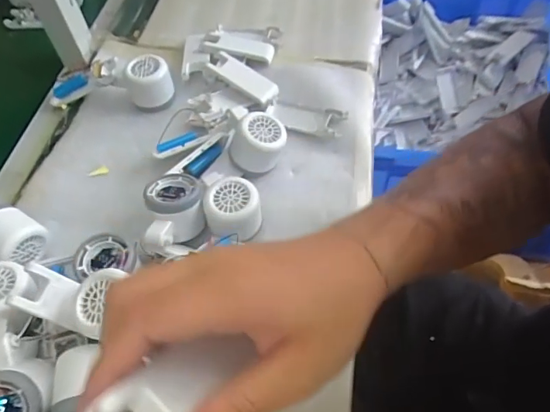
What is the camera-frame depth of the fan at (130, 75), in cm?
60.4
